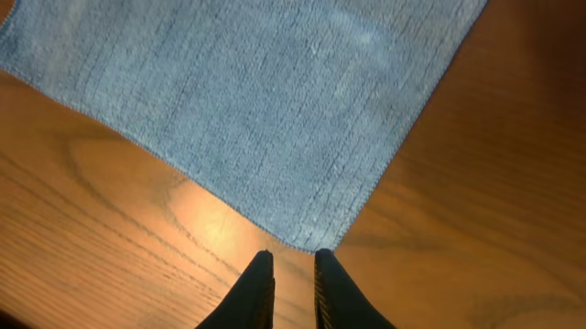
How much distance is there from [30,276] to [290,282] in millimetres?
228

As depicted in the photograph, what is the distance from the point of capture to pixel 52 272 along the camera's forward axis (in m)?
0.249

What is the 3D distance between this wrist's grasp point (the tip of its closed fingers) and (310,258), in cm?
11.5

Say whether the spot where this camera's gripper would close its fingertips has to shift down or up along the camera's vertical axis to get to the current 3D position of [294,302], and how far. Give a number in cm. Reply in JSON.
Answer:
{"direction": "down", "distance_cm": 6.4}

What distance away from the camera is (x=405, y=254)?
192mm

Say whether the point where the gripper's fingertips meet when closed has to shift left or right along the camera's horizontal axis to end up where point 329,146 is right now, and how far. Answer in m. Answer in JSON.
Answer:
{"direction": "right", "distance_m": 0.026}

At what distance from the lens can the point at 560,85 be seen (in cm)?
17.0

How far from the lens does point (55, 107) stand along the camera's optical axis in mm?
239

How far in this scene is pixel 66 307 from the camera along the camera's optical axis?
0.248 m

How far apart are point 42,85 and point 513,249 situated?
36.2cm

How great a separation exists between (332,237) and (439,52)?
135 mm

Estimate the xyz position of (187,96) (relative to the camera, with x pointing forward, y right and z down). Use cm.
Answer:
(21.4, -7.4, -4.8)

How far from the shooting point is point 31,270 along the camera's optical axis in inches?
9.95

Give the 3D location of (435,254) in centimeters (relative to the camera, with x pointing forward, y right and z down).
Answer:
(18.8, 9.3, 5.8)

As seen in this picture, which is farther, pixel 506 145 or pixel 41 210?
pixel 41 210

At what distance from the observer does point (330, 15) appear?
0.627 ft

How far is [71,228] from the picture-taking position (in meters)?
0.242

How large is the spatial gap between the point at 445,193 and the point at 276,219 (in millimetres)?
110

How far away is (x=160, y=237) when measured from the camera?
0.227 m

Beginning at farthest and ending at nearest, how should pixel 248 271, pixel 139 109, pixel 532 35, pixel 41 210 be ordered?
pixel 41 210 → pixel 139 109 → pixel 532 35 → pixel 248 271

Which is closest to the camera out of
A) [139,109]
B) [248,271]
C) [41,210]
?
[248,271]

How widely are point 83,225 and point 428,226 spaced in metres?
0.261

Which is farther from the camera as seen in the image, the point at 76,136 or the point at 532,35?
the point at 76,136

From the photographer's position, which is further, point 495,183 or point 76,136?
point 76,136

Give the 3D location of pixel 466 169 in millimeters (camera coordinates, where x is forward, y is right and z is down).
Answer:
(182, 109, 4)

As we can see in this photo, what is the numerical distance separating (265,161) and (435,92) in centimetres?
11.7

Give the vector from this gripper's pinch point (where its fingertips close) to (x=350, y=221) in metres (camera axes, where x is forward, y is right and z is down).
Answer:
(0.103, 0.040, 0.004)
